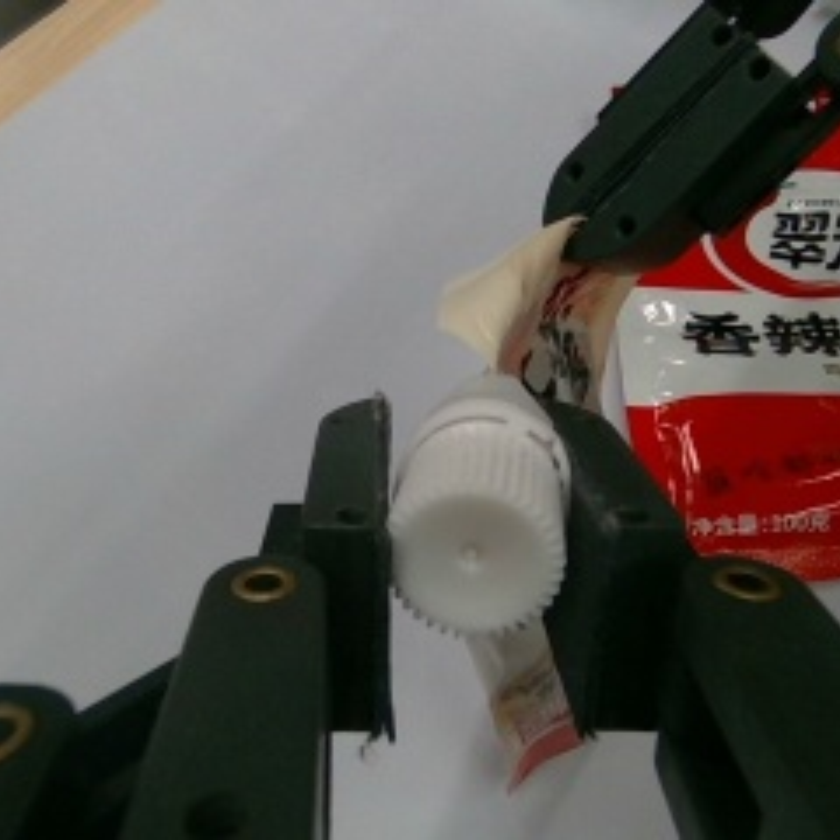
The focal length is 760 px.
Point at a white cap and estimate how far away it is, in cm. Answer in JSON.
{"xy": [484, 470], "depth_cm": 8.6}
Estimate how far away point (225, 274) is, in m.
0.310
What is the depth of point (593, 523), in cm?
8.0
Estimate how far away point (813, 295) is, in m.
0.277
